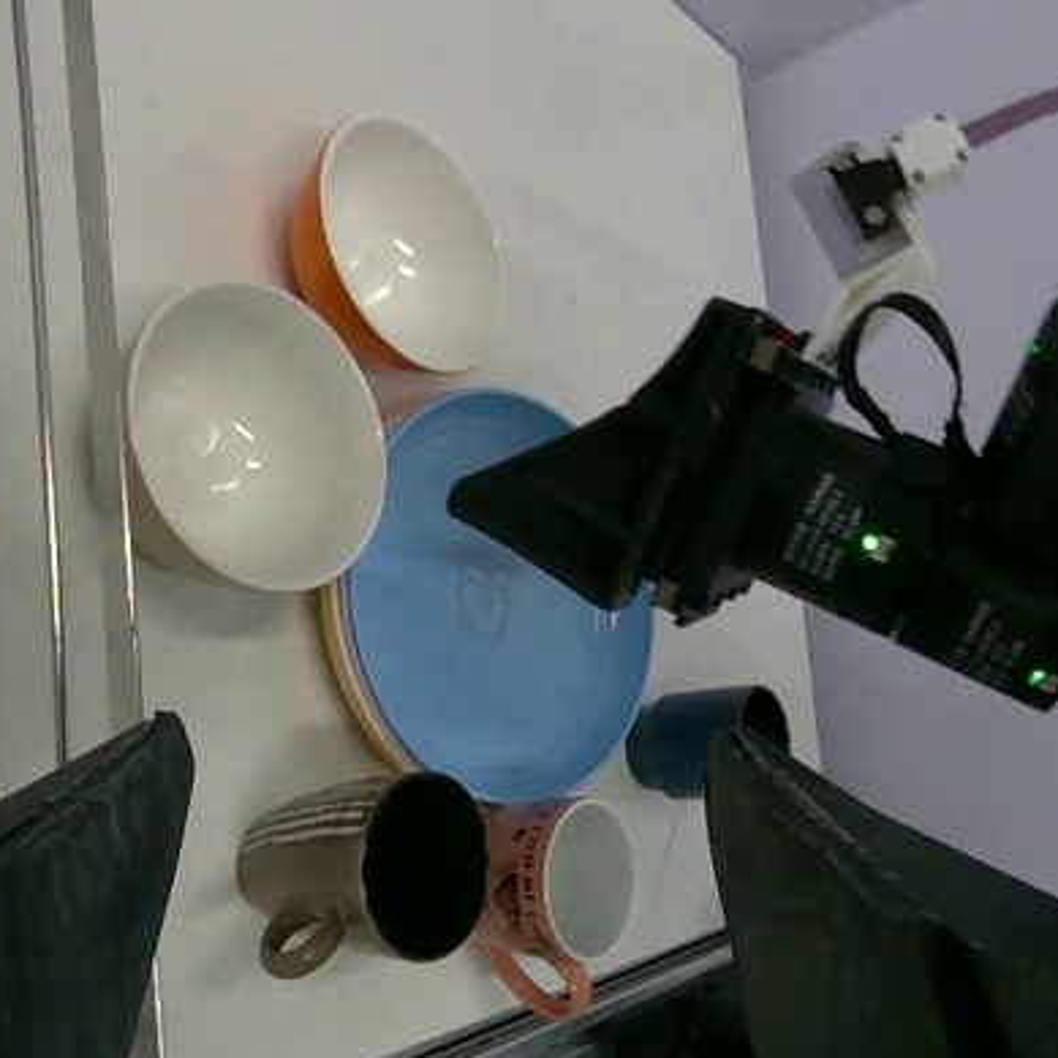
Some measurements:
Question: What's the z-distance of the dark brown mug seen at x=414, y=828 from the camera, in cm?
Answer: around 40.8 cm

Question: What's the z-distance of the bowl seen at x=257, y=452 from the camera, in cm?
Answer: around 45.5 cm

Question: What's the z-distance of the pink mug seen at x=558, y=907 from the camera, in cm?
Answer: around 46.8 cm

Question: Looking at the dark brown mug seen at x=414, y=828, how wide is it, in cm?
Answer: around 5.8 cm

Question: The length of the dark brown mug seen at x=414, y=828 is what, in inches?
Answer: around 3.8 in

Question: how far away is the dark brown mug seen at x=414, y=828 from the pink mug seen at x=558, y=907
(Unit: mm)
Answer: around 96 mm

